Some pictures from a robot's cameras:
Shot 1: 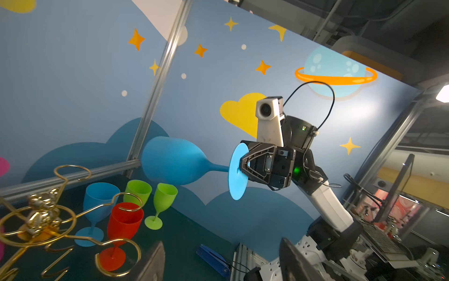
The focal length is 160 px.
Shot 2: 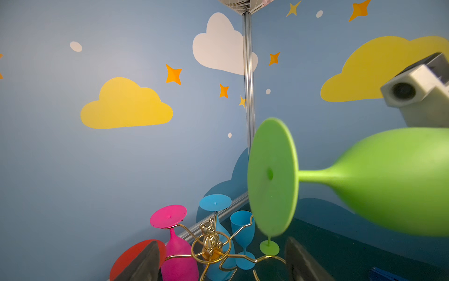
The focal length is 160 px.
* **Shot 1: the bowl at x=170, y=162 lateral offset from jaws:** Left 3.0 inches
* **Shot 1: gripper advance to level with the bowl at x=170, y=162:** 6.0 inches
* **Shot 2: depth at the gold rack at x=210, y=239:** 9.8 inches
